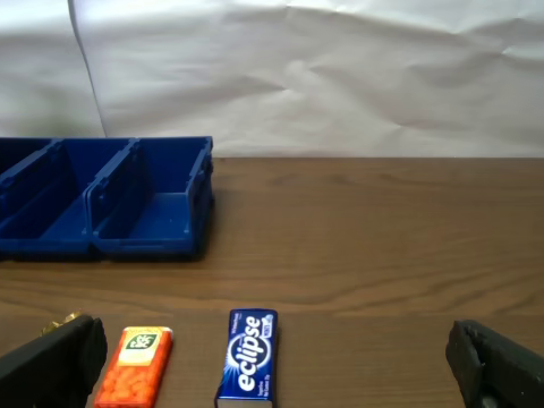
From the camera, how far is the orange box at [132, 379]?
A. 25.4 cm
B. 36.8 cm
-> A
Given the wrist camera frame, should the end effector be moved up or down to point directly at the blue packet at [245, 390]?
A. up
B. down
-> B
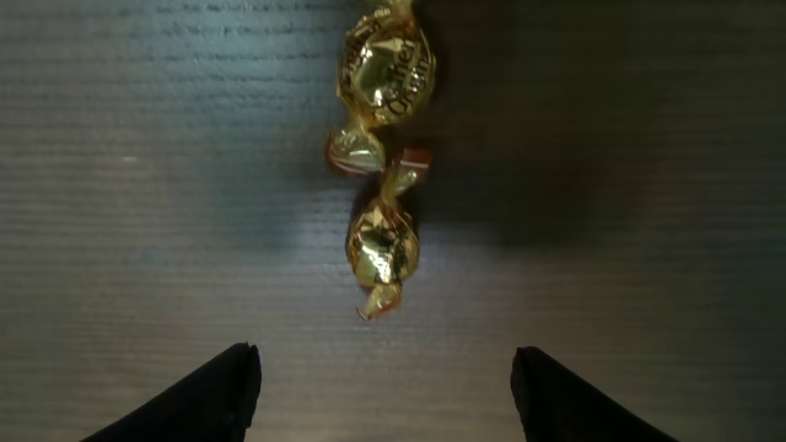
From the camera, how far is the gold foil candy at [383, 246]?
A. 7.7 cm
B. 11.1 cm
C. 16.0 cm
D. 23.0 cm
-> B
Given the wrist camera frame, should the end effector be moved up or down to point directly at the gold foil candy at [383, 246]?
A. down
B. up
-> B
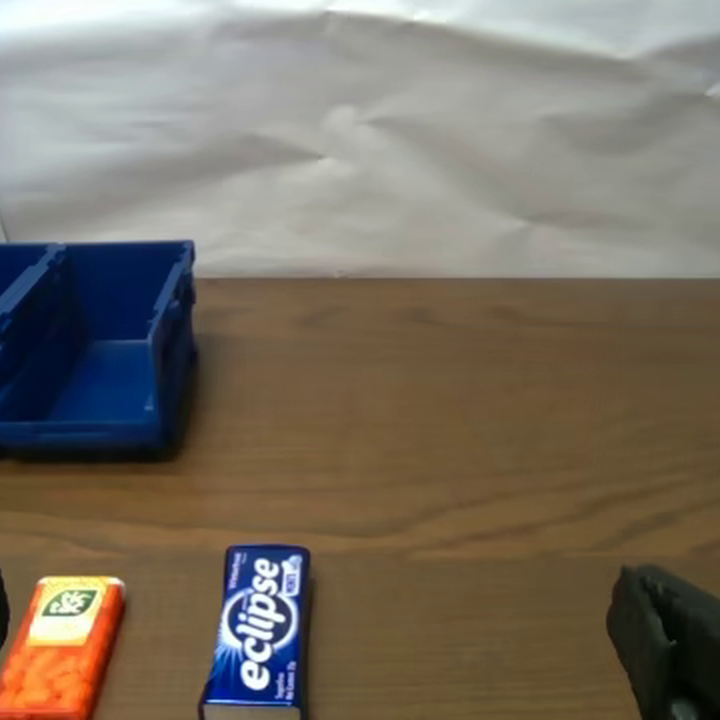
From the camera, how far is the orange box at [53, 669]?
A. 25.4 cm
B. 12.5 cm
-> A
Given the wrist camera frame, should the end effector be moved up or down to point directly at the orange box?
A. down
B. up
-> A
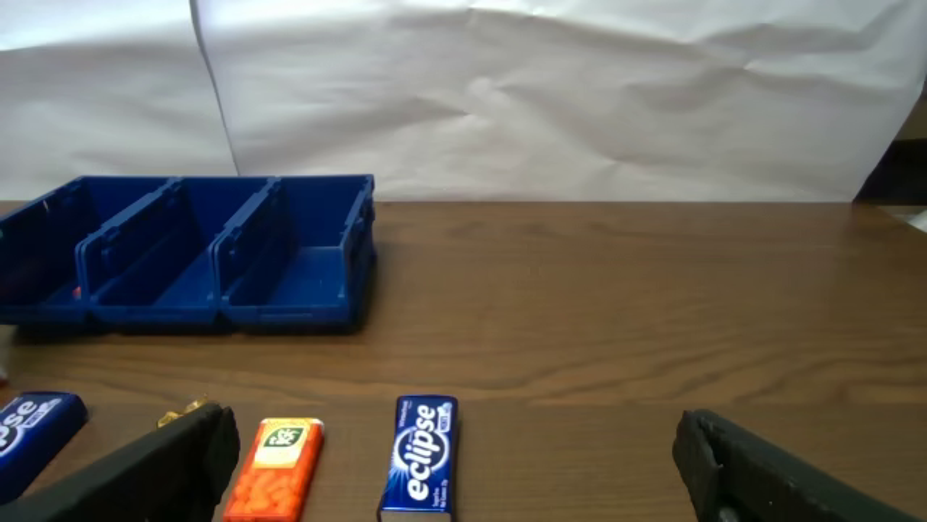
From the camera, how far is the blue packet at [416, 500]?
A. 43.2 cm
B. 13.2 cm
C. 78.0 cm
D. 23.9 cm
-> D
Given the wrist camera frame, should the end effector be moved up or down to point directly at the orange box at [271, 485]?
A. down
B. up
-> A
